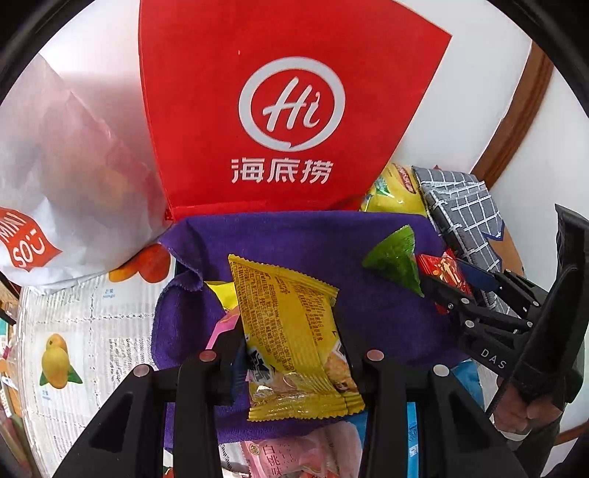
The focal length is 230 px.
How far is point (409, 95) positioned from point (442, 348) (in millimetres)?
274

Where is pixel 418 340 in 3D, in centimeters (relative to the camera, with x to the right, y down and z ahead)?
(14.7, 9.8, 21.6)

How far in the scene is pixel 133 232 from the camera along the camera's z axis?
7.58 inches

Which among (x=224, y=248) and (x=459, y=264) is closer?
(x=459, y=264)

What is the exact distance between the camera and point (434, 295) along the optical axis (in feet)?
0.507

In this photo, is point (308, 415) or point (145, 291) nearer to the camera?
point (308, 415)

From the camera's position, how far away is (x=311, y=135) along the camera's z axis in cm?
17.1

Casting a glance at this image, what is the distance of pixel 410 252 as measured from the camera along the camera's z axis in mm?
226

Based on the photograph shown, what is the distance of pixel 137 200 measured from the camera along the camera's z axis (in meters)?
0.185

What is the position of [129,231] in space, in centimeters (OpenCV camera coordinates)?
(-16.2, -2.5, 18.7)

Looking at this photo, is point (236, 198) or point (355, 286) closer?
point (236, 198)

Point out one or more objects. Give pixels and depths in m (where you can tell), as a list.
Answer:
- yellow snack packet [290, 331]: 0.088 m
- blue packet [468, 382]
- purple towel [294, 235]: 0.256 m
- pale pink packet [294, 452]

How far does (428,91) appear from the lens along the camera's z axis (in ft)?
0.806

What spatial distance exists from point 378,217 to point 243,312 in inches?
9.25

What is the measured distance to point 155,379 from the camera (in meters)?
0.064

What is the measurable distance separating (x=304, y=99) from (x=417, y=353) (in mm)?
272

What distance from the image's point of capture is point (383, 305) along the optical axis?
0.236 meters

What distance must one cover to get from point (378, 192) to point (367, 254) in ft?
0.300
